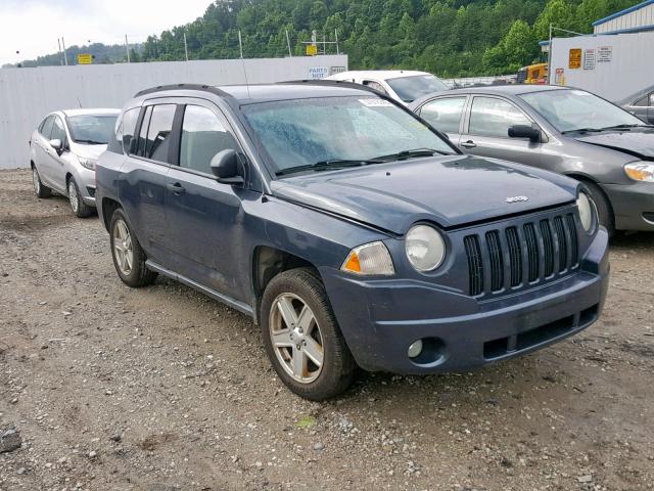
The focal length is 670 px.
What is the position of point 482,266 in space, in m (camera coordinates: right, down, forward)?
(0.77, 0.10, 3.34)

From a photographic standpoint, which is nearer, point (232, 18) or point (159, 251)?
point (159, 251)

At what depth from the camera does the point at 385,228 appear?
3.29 metres

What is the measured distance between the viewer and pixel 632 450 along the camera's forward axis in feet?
10.7

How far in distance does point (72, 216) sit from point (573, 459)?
896 cm

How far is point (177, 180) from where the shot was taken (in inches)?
192

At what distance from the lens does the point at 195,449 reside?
349cm

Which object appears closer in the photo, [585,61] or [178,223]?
[178,223]

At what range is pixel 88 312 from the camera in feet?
19.0

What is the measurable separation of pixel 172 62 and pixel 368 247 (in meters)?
18.6

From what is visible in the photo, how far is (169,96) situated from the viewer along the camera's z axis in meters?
5.32

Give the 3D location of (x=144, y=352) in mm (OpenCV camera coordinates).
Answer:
(-1307, 765, 4836)

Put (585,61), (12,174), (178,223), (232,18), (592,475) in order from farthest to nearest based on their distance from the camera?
(232,18)
(585,61)
(12,174)
(178,223)
(592,475)

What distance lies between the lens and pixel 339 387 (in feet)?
12.3

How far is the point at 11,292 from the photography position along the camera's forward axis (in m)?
6.52

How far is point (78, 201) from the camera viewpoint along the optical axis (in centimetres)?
1000

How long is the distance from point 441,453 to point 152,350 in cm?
240

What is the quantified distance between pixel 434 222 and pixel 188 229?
82.3 inches

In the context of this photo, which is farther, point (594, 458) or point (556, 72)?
point (556, 72)

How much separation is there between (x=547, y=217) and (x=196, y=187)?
2325 mm

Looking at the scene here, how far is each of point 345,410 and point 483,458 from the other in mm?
849

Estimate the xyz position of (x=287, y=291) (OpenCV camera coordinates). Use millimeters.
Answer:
(-221, 255, 3785)

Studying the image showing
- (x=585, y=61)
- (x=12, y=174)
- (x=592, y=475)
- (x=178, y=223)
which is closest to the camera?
(x=592, y=475)
